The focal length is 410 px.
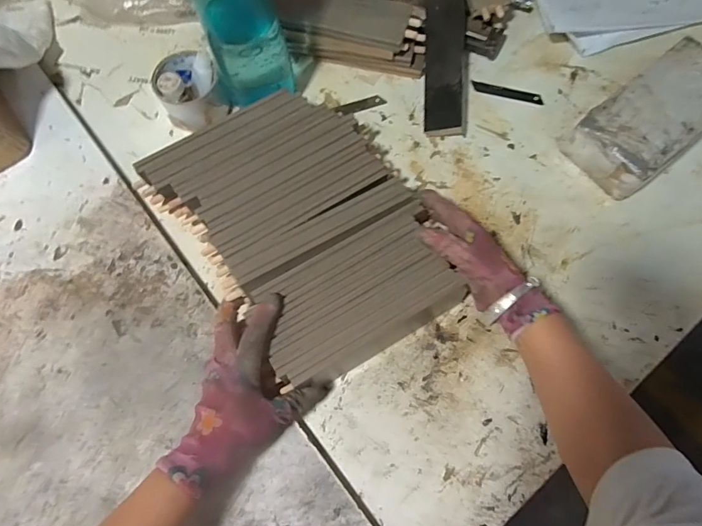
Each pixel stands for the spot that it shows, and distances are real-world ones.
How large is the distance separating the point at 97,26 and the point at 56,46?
6.4 cm

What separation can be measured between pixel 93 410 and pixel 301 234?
291 millimetres

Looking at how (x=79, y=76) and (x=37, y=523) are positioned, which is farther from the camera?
(x=79, y=76)

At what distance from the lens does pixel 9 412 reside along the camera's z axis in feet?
1.451

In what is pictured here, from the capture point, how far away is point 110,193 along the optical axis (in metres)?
0.520

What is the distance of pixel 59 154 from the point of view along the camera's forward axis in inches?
21.26

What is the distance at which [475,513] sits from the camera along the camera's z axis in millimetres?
397

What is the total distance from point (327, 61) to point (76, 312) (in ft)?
1.515

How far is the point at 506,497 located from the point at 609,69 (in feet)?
1.907

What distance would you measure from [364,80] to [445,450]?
49.0 centimetres

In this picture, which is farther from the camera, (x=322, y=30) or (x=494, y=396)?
(x=322, y=30)

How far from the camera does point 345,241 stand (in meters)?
0.428

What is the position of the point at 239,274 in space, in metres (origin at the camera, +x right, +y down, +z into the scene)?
(-0.111, 0.012, 0.407)

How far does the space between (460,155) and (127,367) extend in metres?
0.476

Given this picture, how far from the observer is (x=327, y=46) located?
563 mm

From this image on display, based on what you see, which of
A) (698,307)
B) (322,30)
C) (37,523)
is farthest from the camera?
(322,30)

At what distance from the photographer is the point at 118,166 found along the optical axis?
53.4 centimetres

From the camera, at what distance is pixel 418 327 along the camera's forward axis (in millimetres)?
463

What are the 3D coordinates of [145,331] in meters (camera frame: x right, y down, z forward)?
(-0.232, 0.078, 0.462)

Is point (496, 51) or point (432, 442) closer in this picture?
point (432, 442)

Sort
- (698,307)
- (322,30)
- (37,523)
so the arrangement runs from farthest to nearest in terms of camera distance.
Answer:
(322,30) > (698,307) > (37,523)

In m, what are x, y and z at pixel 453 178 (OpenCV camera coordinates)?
(0.134, -0.110, 0.526)

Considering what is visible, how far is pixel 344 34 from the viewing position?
53.9 cm
